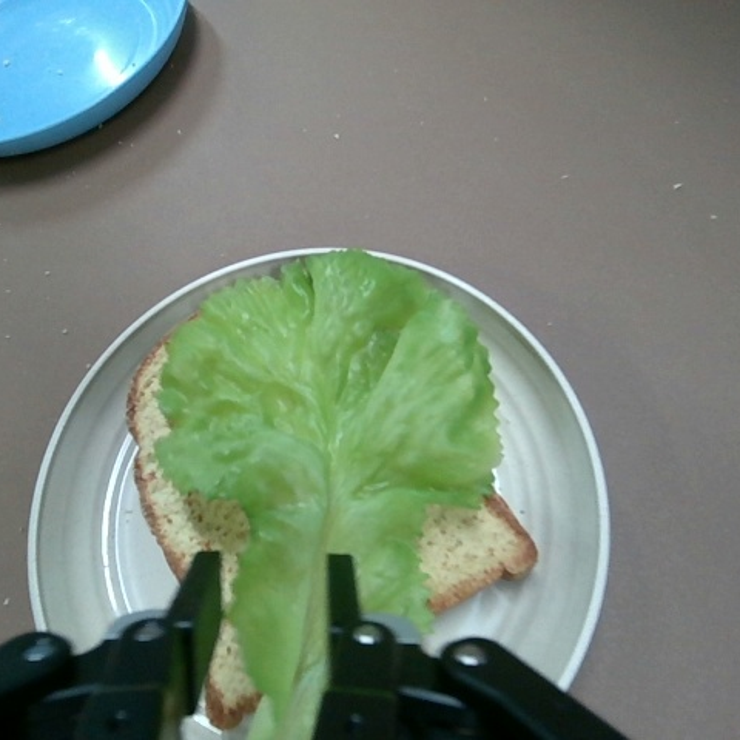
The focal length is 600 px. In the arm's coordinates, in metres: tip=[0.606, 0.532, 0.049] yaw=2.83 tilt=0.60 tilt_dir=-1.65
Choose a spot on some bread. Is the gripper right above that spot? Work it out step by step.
Bread: pixel (470, 548)
Spot straight below the gripper: (284, 594)
Error right in the picture ≈ 0.056 m
Error up in the picture ≈ 0.014 m
Picture right, in the arm's axes = (cos(yaw), sin(yaw)) = (cos(2.83), sin(2.83)) = (-0.952, 0.307)
Picture up, in the arm's axes = (-sin(yaw), cos(yaw)) = (-0.307, -0.952)
Move = error right · picture right + error up · picture up = 0.056 · (-0.952, 0.307) + 0.014 · (-0.307, -0.952) = (-0.058, 0.004) m
Goal = tip + move = (0.606, 0.532) + (-0.058, 0.004) = (0.548, 0.536) m
Distance to move = √((-0.058)² + 0.004²) = 0.058 m
Lined up (within 0.02 m)? 0.058 ≥ 0.02, so no
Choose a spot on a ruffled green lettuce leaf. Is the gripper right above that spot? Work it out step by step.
Ruffled green lettuce leaf: pixel (330, 404)
Spot straight below the gripper: (284, 594)
Error right in the picture ≈ 0.014 m
Error up in the picture ≈ 0.061 m
Picture right, in the arm's axes = (cos(yaw), sin(yaw)) = (cos(2.83), sin(2.83)) = (-0.952, 0.307)
Picture up, in the arm's axes = (-sin(yaw), cos(yaw)) = (-0.307, -0.952)
Move = error right · picture right + error up · picture up = 0.014 · (-0.952, 0.307) + 0.061 · (-0.307, -0.952) = (-0.032, -0.054) m
Goal = tip + move = (0.606, 0.532) + (-0.032, -0.054) = (0.574, 0.478) m
Distance to move = √((-0.032)² + (-0.054)²) = 0.063 m
Lined up (within 0.02 m)? 0.063 ≥ 0.02, so no
